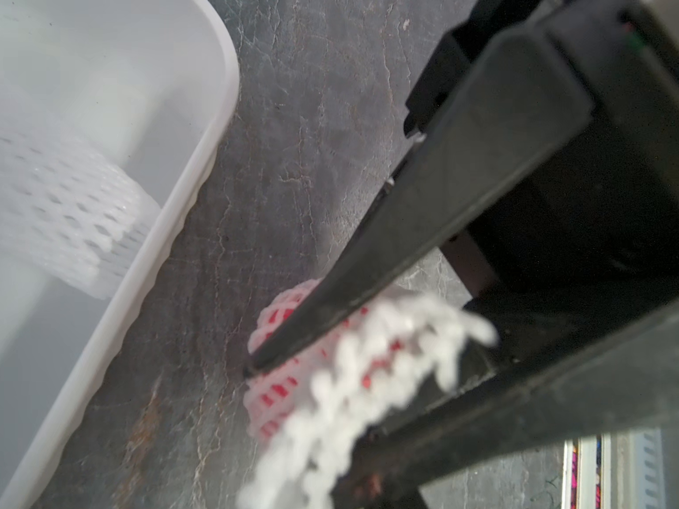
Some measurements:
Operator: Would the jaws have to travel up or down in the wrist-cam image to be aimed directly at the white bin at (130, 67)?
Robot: up
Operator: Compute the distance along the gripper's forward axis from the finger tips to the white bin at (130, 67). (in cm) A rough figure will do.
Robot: 13
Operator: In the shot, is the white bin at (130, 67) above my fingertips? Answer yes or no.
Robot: Yes.
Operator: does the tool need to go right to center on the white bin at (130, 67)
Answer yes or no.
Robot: No.
